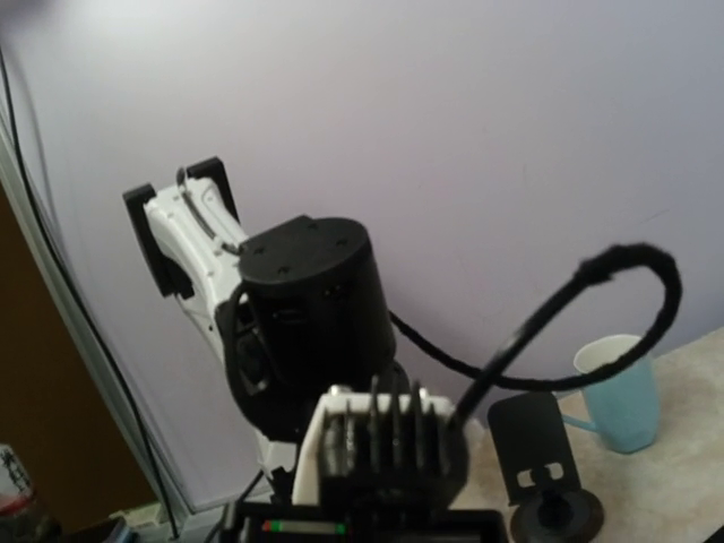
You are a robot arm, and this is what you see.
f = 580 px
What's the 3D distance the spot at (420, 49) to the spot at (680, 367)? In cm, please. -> Just about 52.7 cm.
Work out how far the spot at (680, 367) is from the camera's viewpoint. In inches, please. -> The spot at (680, 367) sits about 27.1 in away.
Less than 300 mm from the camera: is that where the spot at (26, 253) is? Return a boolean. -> False
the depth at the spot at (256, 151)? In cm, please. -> Estimated at 69.8 cm.
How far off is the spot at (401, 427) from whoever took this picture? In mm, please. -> Maybe 128 mm.
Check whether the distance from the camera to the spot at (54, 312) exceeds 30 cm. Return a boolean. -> True
